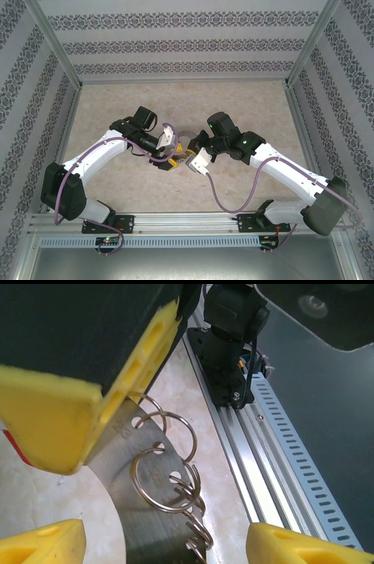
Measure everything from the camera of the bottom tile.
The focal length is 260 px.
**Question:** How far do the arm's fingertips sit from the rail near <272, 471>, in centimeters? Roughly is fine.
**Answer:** 30 centimeters.

